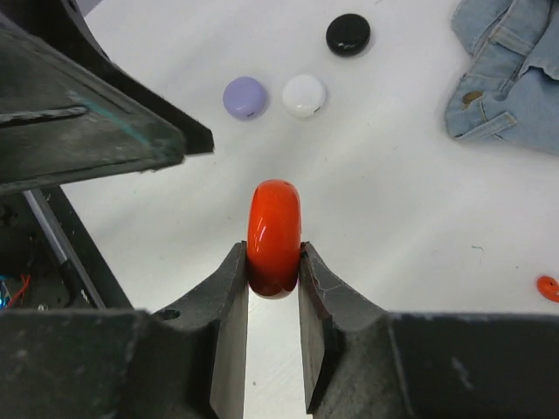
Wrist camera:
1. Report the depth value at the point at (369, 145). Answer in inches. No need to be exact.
Around 14in.
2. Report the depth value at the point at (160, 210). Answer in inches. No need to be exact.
Around 16in.
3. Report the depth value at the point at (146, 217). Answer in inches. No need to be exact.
Around 16in.
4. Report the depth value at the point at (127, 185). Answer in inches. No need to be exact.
Around 16in.
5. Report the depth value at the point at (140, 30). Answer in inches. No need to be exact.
Around 19in.
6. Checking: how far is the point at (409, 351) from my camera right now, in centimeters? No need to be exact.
Around 4cm.
